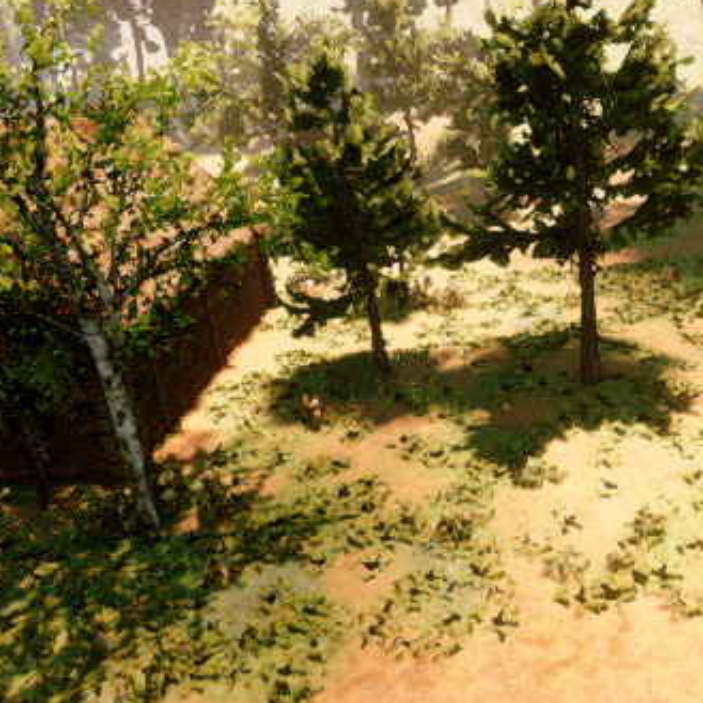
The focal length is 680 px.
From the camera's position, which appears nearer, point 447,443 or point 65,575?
point 65,575

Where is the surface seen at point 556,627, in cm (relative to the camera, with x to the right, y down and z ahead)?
(334, 440, 1094)

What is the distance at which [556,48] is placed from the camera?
12.1 m

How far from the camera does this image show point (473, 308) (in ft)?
81.5

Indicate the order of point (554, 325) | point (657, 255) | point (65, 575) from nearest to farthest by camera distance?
point (65, 575) < point (554, 325) < point (657, 255)

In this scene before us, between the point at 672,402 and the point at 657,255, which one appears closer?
the point at 672,402

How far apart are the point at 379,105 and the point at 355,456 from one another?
39.1 m

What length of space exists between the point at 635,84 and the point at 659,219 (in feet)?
9.62

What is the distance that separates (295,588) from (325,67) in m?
11.5

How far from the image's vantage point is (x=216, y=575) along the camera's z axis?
13651mm

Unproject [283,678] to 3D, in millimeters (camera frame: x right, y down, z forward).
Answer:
(-929, 4926, 11154)

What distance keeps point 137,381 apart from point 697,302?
16.4 meters

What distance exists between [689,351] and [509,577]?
897 centimetres

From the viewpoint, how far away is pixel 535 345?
740 inches

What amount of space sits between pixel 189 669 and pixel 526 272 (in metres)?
20.8

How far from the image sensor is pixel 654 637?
1025 centimetres

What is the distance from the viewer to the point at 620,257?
92.3 ft

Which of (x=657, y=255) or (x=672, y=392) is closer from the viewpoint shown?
(x=672, y=392)

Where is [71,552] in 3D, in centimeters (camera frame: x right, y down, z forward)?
(-536, 390, 1504)

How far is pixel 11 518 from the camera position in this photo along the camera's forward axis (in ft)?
54.1

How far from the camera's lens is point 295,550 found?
13779 millimetres

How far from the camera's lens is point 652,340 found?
59.4 feet

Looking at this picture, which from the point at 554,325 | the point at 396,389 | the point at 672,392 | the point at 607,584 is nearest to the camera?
the point at 607,584
